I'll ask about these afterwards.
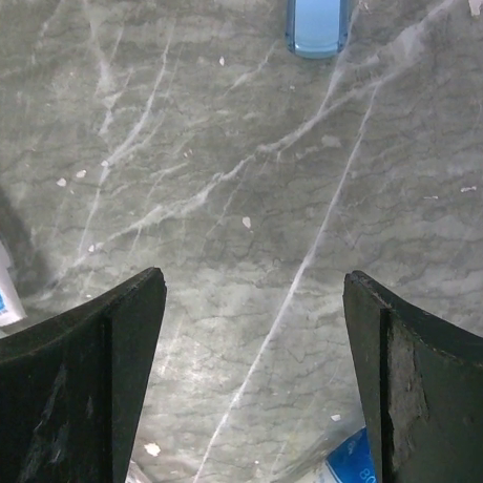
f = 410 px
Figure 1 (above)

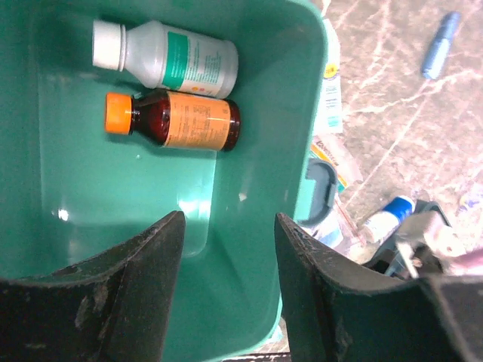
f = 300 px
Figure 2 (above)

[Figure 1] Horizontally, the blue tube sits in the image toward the right.
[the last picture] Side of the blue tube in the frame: right.
